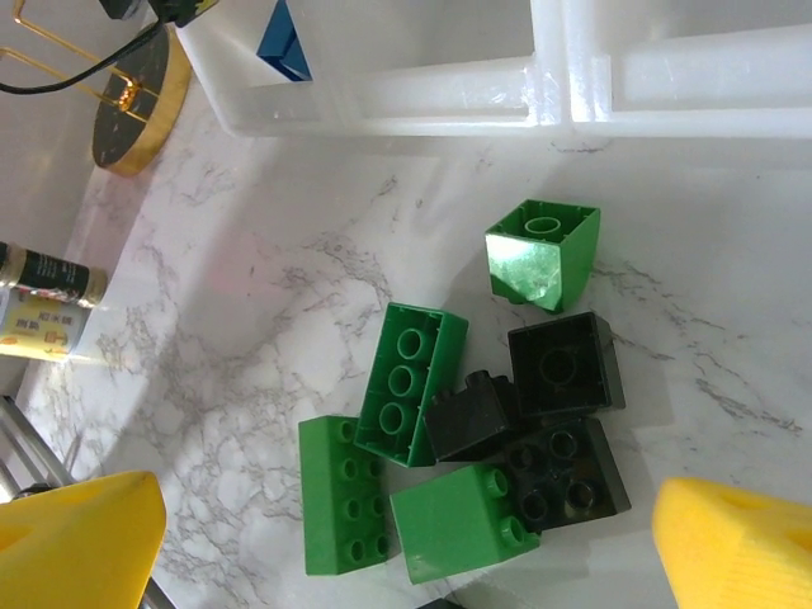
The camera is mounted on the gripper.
(1) Quick one: is the long green lego seen at (x=343, y=497) leftward of the tool tip? Reply YES or NO.
Solution: YES
(2) how far is the long green lego seen at (x=343, y=497) in front of gripper along the direction its pointing
Solution: 0.087 meters
